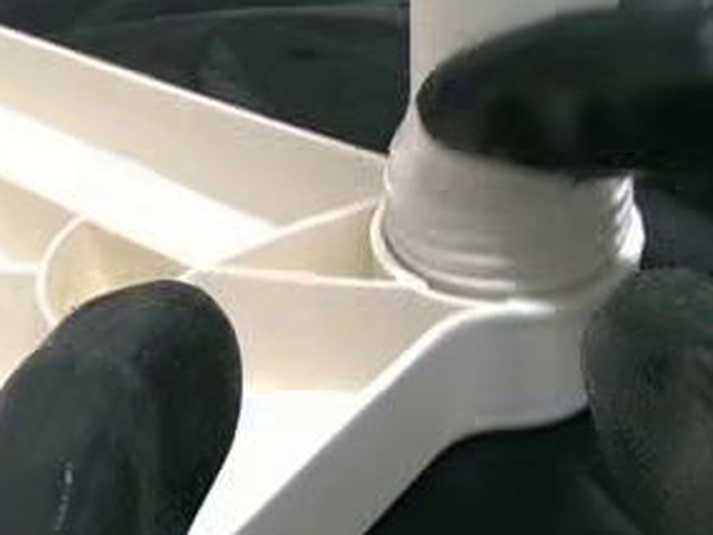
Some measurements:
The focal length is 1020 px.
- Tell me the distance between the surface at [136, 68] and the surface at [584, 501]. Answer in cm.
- Best guess: 19.7 centimeters.
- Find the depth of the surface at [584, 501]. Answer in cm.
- The surface at [584, 501] sits about 16.9 centimeters away.
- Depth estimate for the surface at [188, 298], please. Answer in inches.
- Maybe 3.8 inches.
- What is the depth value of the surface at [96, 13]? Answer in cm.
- 34.5 centimeters or so.
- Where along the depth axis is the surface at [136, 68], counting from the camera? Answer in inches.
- About 11.9 inches.
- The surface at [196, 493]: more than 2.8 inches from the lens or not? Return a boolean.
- true
